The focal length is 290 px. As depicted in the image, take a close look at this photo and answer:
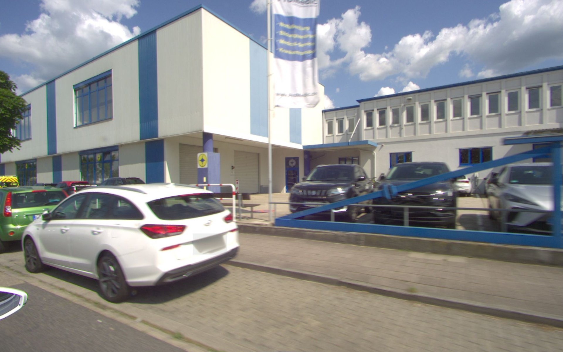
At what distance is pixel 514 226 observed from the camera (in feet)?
17.9

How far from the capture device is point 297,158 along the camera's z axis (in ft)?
88.0

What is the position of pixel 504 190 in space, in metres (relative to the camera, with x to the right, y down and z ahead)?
(4.63, 0.18, 5.97)

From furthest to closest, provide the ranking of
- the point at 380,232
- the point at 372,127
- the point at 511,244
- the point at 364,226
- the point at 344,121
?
the point at 344,121 → the point at 372,127 → the point at 364,226 → the point at 380,232 → the point at 511,244

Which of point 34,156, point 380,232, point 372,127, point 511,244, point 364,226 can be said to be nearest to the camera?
point 511,244

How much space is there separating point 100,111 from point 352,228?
23.1 metres

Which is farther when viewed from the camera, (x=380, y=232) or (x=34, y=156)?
(x=34, y=156)

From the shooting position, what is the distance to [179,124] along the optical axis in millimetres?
16747

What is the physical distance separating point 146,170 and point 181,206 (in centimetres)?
1661

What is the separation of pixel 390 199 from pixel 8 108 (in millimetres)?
12210

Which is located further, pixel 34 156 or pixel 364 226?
pixel 34 156

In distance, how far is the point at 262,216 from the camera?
9221mm

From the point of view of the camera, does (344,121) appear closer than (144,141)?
No

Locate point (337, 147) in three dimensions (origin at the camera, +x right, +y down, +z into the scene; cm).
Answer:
(480, -279, 2502)

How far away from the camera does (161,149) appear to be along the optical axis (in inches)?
720

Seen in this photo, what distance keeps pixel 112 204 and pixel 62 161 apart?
28.4 meters

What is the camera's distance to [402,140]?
23.0m

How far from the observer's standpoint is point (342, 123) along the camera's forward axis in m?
31.1

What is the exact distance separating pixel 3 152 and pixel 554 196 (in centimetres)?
1501

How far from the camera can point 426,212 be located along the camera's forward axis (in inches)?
235

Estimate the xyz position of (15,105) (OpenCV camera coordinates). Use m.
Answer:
(-9.00, -2.47, 9.72)

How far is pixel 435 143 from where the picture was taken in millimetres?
21796

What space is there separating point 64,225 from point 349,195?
581 cm
